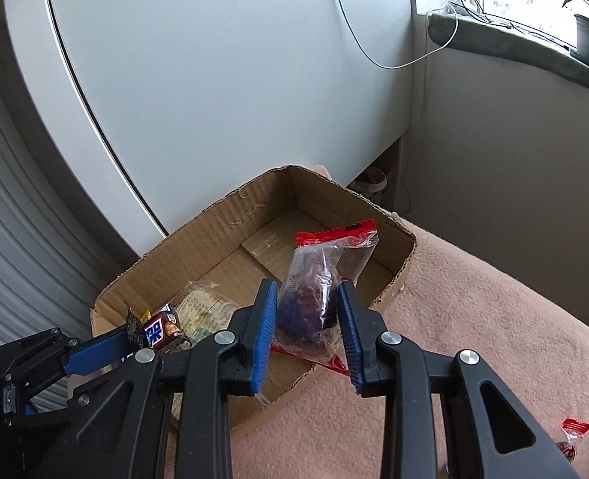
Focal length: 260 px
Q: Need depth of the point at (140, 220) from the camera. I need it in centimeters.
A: 23.7 centimeters.
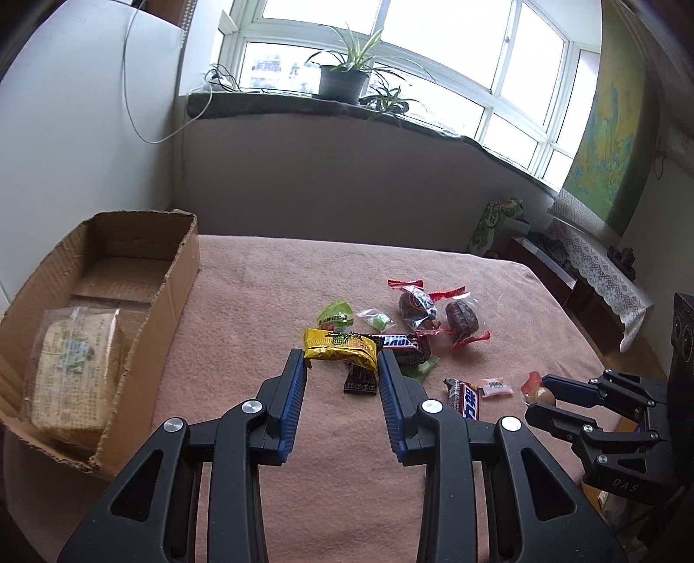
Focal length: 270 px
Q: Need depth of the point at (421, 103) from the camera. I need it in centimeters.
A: 120.4 centimeters.
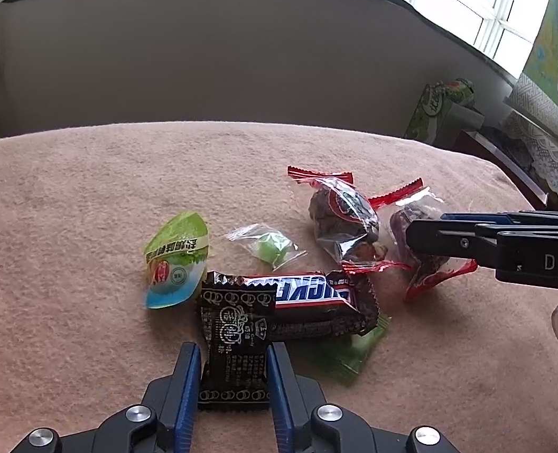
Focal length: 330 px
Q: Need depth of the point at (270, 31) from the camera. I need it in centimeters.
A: 60.9 centimeters.
